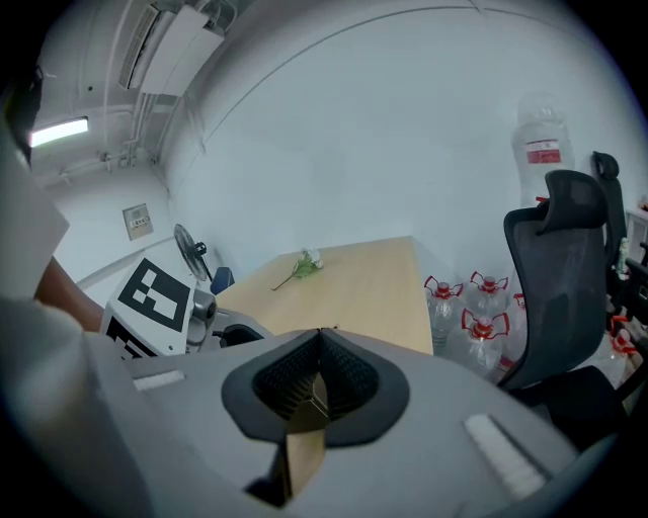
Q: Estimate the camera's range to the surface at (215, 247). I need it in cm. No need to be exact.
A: 181cm
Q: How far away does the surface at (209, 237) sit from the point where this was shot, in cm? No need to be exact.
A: 181cm
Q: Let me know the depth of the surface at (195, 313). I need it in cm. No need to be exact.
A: 11cm
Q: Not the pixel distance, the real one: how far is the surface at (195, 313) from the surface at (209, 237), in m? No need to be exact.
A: 2.21m
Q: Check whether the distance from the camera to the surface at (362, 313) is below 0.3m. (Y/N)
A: N
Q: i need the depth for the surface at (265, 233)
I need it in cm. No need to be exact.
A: 128cm
